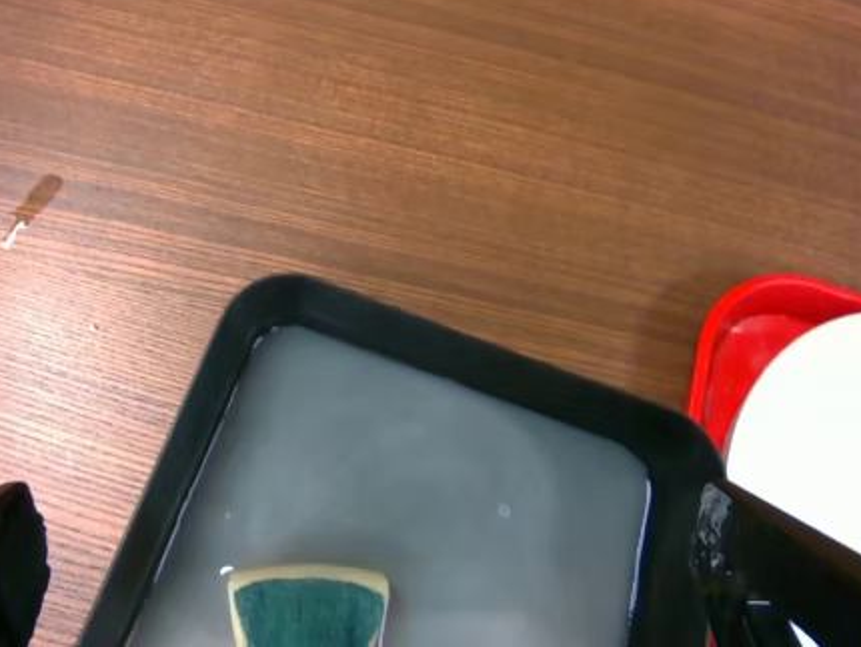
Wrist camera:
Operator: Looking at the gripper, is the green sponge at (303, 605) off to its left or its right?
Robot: Left.
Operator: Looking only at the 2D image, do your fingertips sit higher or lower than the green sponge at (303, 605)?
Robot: Higher.
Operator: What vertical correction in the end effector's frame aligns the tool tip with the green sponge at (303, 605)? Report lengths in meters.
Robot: 0.113 m down.
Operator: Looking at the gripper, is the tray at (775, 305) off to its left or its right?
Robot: Right.
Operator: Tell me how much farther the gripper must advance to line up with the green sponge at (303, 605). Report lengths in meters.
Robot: 0.073 m.
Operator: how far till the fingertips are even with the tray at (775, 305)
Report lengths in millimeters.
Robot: 187 mm.
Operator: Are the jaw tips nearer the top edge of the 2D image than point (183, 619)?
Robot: Yes.
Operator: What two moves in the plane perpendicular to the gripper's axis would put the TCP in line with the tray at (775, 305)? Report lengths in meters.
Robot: 0.183 m right, 0.062 m down.
